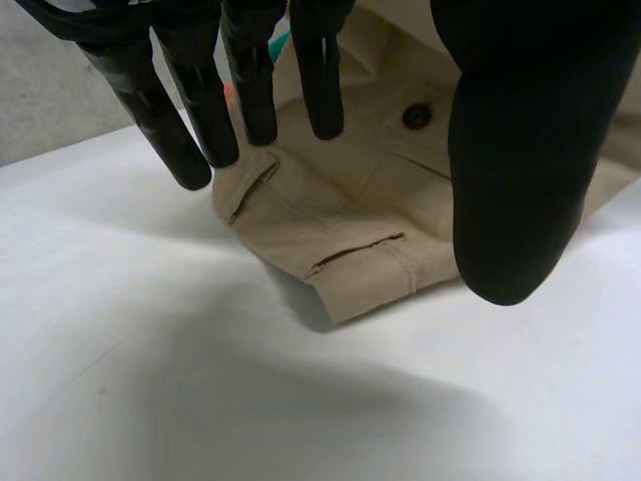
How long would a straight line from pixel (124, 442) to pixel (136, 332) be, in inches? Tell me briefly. About 2.5 inches apart.
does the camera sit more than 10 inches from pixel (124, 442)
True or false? false
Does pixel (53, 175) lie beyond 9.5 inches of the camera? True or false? true
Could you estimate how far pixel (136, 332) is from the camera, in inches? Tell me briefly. Its depth is about 7.5 inches.
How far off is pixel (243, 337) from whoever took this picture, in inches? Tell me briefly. Roughly 7.2 inches from the viewpoint.
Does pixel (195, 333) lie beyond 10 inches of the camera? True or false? false
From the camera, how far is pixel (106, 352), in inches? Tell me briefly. Roughly 7.1 inches.
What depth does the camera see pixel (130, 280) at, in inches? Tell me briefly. Maybe 9.2 inches.
